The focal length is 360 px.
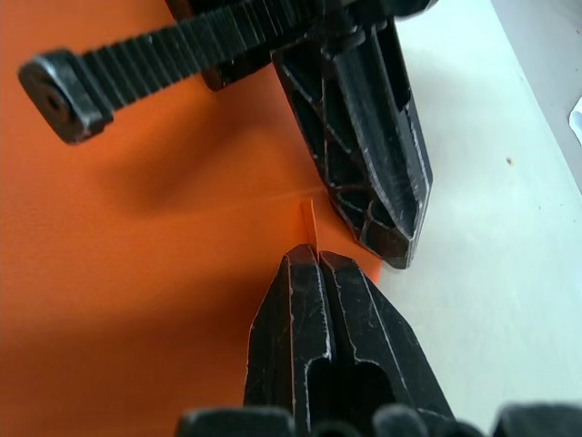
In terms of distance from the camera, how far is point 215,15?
0.236 feet

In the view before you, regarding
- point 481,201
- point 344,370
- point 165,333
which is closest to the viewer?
point 344,370

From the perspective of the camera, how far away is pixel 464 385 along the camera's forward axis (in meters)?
0.103

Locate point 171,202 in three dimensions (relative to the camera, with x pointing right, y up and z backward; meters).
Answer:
(-0.033, 0.004, -0.099)

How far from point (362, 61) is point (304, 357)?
6.2 centimetres

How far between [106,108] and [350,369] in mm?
61

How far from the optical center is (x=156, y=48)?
2.51 inches

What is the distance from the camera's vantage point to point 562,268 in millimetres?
133

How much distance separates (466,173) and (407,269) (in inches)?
1.93

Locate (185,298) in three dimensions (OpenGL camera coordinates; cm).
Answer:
(-2.8, -2.2, -9.3)

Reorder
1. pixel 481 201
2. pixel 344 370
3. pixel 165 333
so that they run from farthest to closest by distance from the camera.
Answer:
pixel 481 201, pixel 165 333, pixel 344 370

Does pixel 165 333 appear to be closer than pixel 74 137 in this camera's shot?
No

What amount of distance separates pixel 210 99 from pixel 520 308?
12.2 cm

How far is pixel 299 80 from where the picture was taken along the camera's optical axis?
86mm

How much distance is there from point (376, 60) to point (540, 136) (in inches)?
4.97

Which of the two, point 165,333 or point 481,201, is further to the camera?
point 481,201

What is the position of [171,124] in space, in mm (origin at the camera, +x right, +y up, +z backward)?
(-34, 26, -102)

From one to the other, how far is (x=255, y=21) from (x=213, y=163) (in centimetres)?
4.1

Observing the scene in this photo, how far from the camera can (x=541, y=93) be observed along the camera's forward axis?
0.175 meters

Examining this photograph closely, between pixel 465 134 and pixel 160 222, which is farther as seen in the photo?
pixel 465 134

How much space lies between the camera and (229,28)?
0.075 meters

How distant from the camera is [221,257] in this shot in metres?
0.100

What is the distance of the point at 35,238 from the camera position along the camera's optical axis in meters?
0.087
